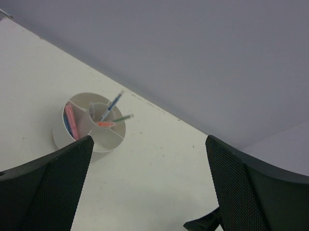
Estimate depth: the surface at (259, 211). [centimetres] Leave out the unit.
7.8
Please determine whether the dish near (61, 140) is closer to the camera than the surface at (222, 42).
yes
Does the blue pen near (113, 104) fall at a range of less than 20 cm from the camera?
no
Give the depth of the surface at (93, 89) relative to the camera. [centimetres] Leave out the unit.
57.3
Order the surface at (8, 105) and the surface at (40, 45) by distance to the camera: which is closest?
surface at (8, 105)
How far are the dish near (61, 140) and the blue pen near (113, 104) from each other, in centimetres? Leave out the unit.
12.7
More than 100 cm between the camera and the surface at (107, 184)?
no
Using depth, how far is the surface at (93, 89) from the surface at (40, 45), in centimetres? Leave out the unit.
18.4
